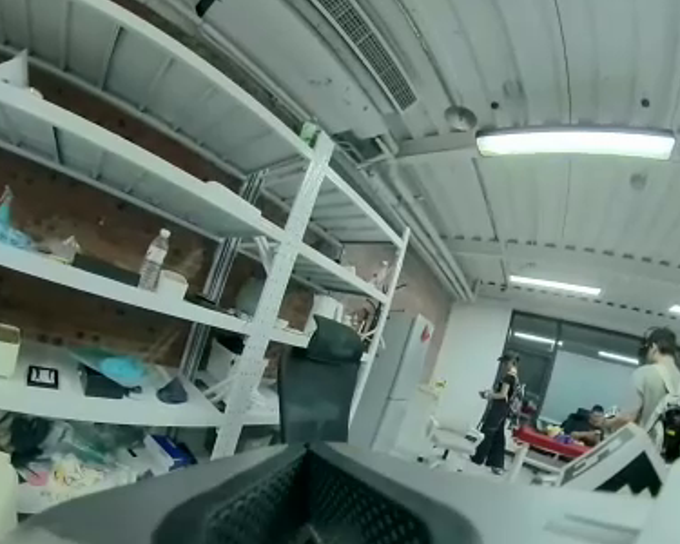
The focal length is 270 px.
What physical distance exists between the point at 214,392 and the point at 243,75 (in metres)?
1.908

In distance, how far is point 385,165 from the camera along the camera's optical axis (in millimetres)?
2189

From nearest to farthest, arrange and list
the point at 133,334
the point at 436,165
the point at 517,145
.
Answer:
the point at 133,334
the point at 517,145
the point at 436,165

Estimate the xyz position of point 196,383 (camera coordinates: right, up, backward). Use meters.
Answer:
(-0.792, -0.622, -1.315)

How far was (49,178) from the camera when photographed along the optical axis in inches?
31.95

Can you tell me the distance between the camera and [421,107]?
1890mm

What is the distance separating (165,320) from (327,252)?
1.294 metres

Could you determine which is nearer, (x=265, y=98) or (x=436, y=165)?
(x=265, y=98)

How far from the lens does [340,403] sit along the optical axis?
1.064 m

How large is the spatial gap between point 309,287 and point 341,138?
121.9cm

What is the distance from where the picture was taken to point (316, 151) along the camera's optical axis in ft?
4.024

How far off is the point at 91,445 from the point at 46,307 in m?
0.671

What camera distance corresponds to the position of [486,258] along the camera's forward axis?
374.8 cm

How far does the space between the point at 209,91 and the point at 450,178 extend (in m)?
2.228

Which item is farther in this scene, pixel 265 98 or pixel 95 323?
pixel 265 98

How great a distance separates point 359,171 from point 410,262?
1538 millimetres

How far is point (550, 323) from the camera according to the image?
160.39 inches

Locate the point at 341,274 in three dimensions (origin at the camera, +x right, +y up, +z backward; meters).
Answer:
(0.011, -0.014, -1.451)

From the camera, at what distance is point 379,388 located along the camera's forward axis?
2291 millimetres

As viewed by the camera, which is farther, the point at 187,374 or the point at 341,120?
the point at 341,120

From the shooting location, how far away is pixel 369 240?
6.616ft

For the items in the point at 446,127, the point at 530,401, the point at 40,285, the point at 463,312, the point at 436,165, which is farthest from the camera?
the point at 463,312

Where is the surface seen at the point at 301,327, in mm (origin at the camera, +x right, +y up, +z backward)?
(-292, -433, -2093)
